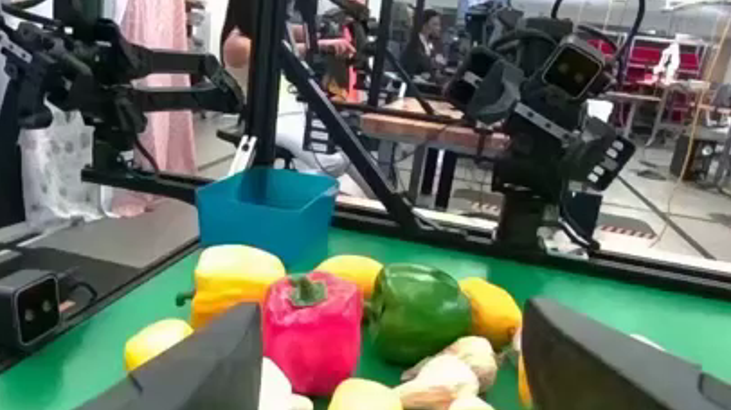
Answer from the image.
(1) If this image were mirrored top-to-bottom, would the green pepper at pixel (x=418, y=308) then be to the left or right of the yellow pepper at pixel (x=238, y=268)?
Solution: right
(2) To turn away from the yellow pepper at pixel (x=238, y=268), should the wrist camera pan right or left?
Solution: right
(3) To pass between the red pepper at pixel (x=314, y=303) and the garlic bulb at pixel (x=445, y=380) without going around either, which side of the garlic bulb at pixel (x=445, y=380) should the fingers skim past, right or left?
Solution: left
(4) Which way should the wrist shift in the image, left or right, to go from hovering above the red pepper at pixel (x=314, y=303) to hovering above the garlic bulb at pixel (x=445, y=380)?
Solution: right
